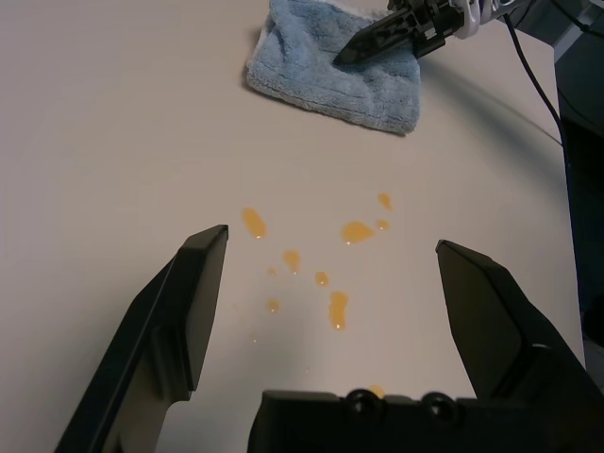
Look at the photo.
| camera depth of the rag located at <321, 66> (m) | 0.337 |
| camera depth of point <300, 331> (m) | 0.224 |
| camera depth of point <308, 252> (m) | 0.254 |
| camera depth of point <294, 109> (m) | 0.326 |
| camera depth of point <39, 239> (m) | 0.216 |
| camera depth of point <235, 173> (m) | 0.273 |
